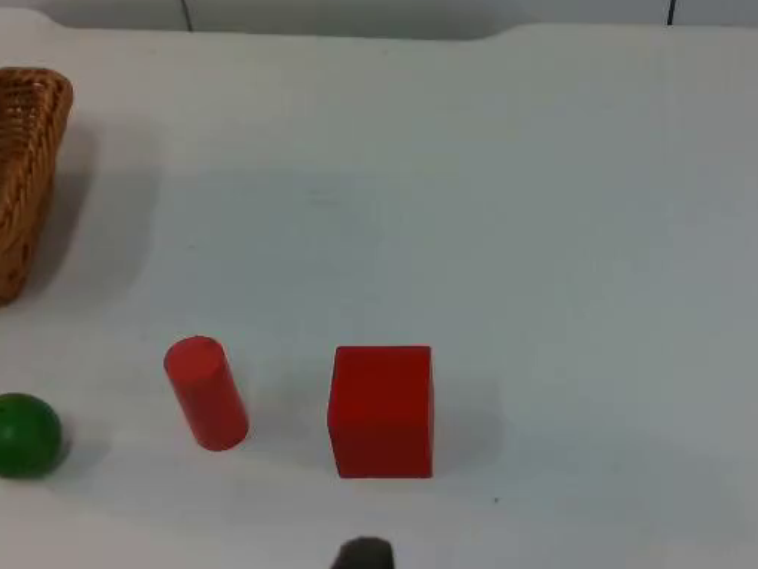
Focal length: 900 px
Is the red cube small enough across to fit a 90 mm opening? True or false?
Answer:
True.
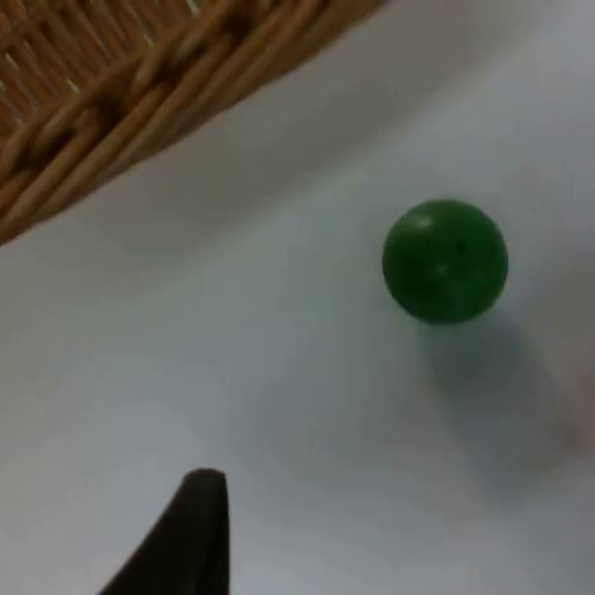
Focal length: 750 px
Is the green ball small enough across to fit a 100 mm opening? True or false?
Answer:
True.
